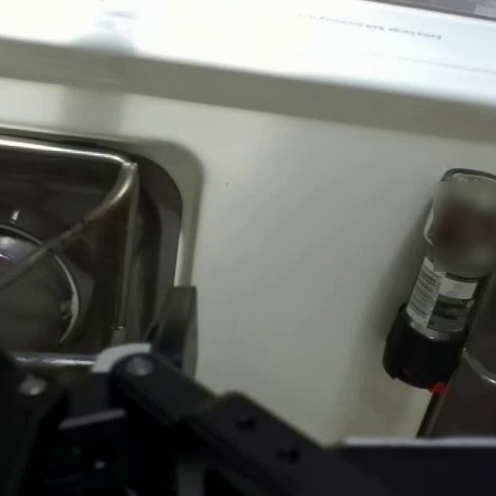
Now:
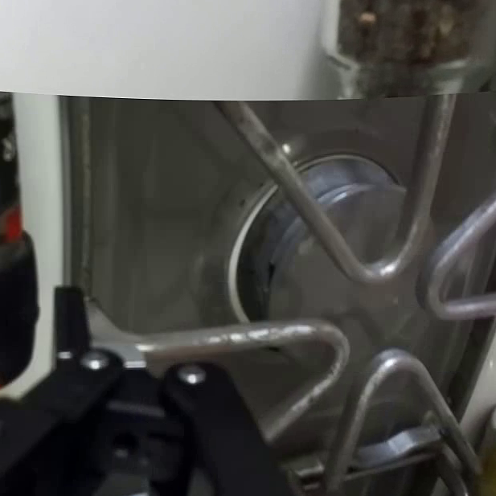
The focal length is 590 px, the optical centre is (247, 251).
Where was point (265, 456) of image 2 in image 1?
on the gripper
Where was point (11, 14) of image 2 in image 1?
[282, 193]
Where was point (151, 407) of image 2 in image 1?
on the gripper
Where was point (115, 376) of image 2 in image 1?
on the gripper
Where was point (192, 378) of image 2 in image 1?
on the gripper
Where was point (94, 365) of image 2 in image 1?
on the gripper
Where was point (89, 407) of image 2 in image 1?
on the gripper
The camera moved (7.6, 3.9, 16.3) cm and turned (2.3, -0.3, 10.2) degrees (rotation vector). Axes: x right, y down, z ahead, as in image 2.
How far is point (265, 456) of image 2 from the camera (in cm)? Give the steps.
Same point in image 1: it moves with the camera, so can't triangulate
Depth ≈ 8.5 cm
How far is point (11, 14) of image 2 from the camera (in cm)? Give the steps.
Same point in image 1: (282, 193)
Lens distortion: small
Corrected for the turn = (282, 193) rotated by (-2.3, 0.3, -10.2) degrees = (276, 211)
Disparity in x = 276 - 11 = 265 px
Pixels from centre = 276 - 247 = 29 px
Depth = (focal length · move right - pixels from centre · move ahead) / disparity = (590 · 7.6 - 29 · 16.3) / 265 = (4484 - 472.7) / 265 = 4011.3 / 265 = 15.1 cm
